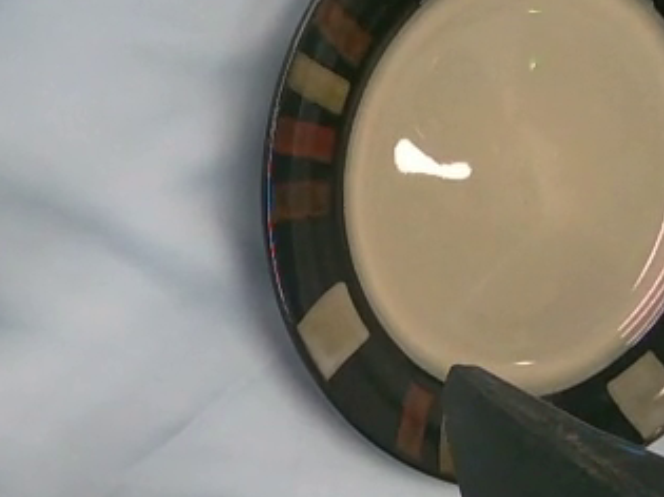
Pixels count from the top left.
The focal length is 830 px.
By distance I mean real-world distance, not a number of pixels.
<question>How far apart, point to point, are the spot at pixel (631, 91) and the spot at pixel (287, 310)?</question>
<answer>about 163 millimeters</answer>
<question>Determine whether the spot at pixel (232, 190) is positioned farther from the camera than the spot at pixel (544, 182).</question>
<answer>no</answer>
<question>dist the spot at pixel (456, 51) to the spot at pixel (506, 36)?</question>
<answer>about 21 millimeters</answer>
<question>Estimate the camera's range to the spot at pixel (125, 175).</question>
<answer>about 262 millimeters</answer>
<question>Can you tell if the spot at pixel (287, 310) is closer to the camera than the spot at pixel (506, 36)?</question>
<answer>yes</answer>
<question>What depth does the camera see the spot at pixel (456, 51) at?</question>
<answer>about 297 millimeters</answer>
